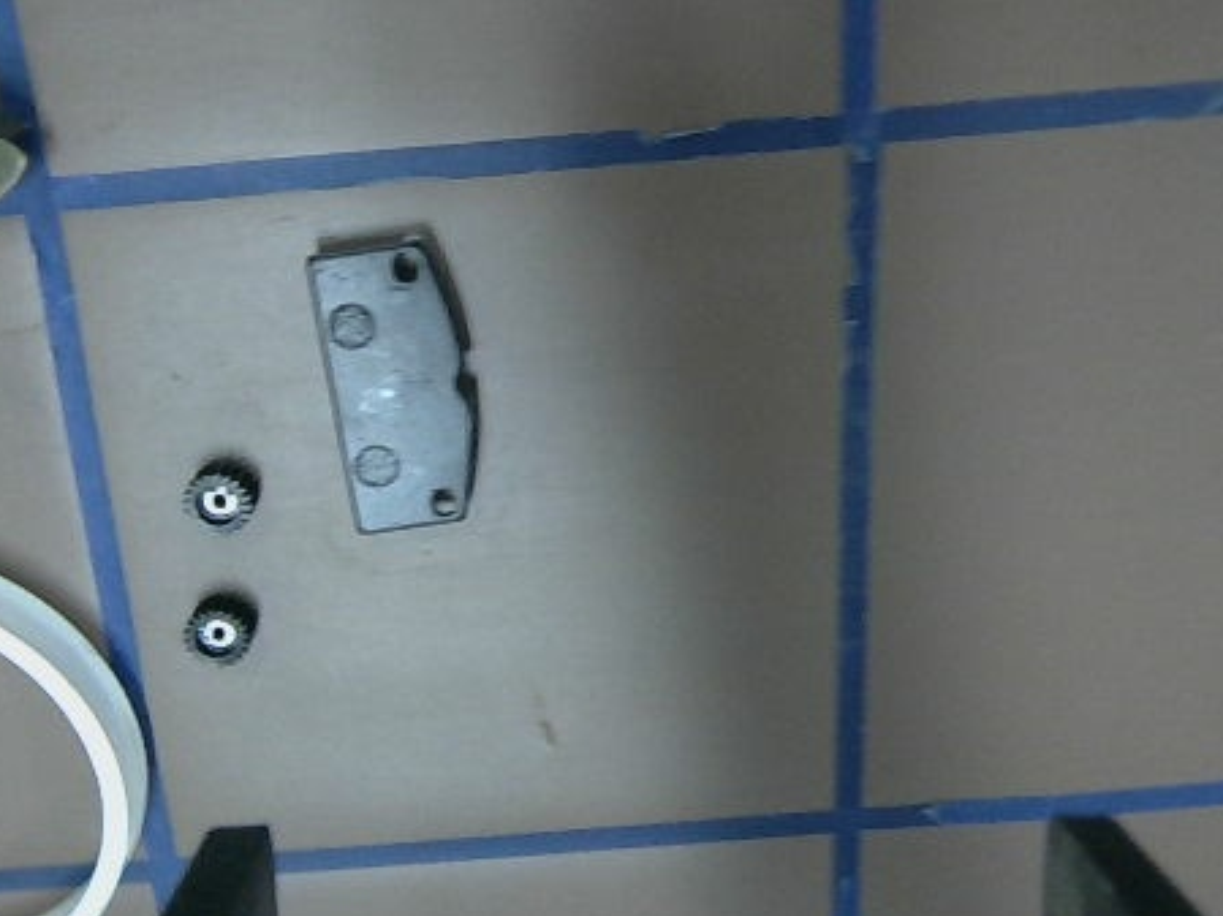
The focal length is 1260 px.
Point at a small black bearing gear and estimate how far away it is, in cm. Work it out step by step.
Pixel: (224, 626)
Edges: (206, 659), (237, 596)
Apparent span = √((237 − 206)² + (659 − 596)²) = 70 px
Real span ≈ 2.5 cm
Distance from the camera = focal length × real span / apparent span = 1260 × 2.5 / 70 = 45.0 cm
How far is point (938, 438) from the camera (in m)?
0.431
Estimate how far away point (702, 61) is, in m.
0.393
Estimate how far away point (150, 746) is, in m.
0.456
